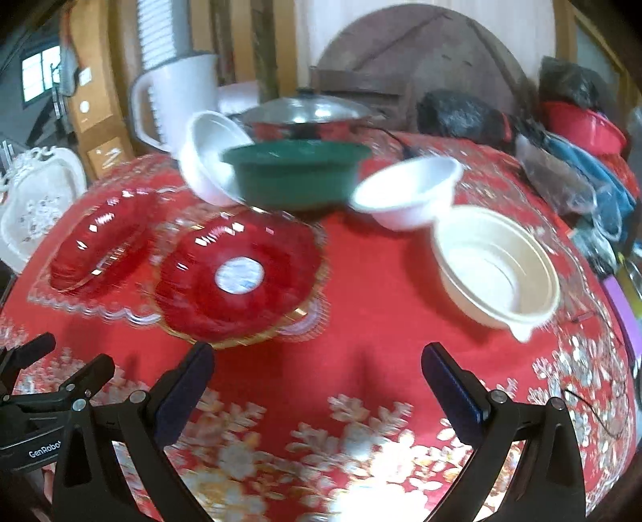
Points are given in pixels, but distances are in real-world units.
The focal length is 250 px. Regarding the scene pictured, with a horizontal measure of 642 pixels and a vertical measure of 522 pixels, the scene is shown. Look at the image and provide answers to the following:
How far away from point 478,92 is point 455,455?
4.379 ft

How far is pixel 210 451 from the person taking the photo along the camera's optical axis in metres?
0.127

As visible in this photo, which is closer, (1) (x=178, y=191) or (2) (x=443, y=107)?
(1) (x=178, y=191)

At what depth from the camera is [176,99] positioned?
32.8cm

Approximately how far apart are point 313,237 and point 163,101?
16.95 inches

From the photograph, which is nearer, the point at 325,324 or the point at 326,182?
the point at 325,324

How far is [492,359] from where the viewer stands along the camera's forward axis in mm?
164

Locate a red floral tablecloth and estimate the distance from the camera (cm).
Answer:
[361, 289], 21.9 cm

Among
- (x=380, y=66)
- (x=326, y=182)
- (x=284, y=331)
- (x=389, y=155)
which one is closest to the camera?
(x=284, y=331)

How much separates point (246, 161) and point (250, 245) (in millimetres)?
91

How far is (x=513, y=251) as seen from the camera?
218 mm

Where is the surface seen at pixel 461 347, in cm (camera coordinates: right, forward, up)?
(12.0, 17.6, -6.2)

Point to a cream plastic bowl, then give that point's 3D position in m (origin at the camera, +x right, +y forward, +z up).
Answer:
(496, 267), at (0.203, 0.229, 0.006)

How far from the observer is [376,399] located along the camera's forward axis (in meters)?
0.155

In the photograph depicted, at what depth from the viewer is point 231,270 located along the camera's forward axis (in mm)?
237

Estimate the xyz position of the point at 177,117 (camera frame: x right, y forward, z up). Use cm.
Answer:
(-27.4, 35.7, 30.4)

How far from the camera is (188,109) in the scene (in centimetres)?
35.4

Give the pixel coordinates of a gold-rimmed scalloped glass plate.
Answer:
[241, 281]

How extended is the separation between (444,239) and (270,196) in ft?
0.571

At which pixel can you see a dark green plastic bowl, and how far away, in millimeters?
(297, 173), 210 millimeters

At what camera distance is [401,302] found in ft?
0.686
